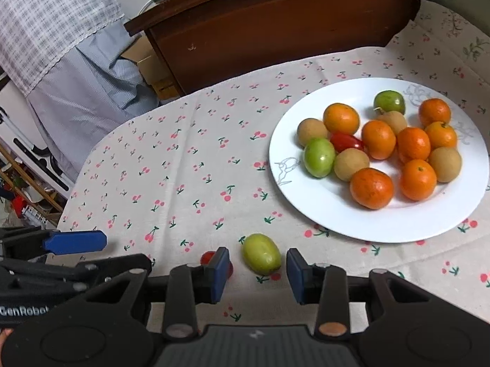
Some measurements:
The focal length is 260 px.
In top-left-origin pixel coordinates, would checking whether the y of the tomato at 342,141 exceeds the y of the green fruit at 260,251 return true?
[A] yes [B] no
[B] no
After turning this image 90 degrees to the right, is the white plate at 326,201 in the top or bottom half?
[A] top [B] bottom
[B] bottom
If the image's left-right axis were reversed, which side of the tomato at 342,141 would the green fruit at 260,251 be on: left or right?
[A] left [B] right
[B] right
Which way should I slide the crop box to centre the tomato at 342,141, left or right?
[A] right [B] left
[A] right
